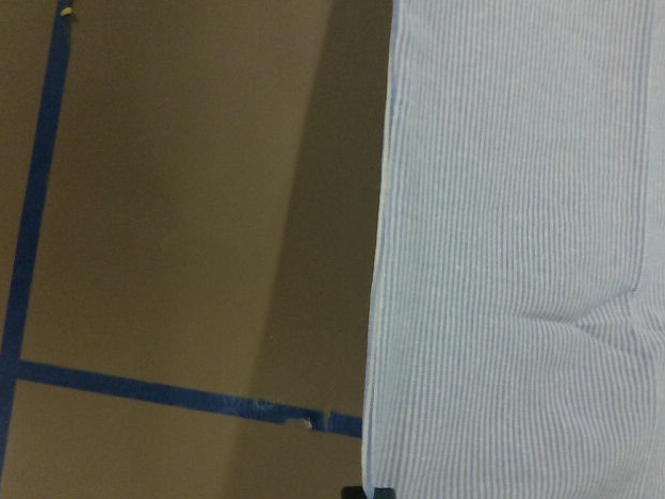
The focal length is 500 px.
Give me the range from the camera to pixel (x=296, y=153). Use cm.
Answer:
About 23.7 centimeters.
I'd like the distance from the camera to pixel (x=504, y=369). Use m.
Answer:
Its depth is about 0.225 meters.
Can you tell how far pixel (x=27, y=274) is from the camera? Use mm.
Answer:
The depth is 237 millimeters.
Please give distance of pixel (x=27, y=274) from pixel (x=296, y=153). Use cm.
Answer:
It comes to 14.1 centimeters.
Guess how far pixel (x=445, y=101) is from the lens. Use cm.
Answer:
It's about 23.4 centimeters away.
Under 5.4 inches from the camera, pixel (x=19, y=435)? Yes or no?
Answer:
no
